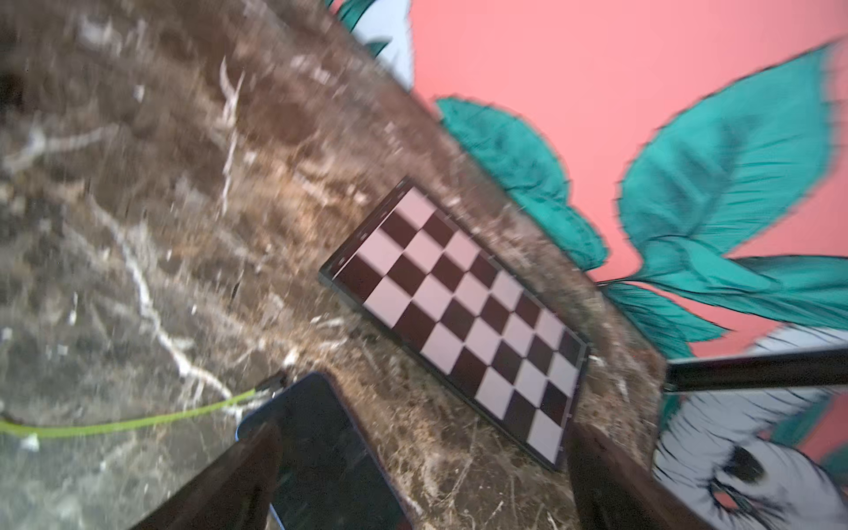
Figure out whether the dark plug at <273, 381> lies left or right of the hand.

left

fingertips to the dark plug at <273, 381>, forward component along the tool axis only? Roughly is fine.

About 11 centimeters, forward only.

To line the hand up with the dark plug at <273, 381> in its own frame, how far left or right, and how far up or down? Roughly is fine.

You'd move 12 centimeters to the left and 9 centimeters down.

